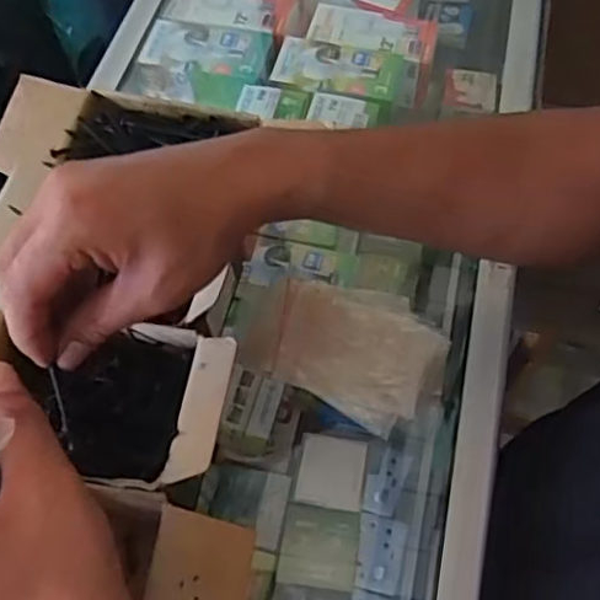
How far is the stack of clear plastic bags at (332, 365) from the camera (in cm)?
47.9
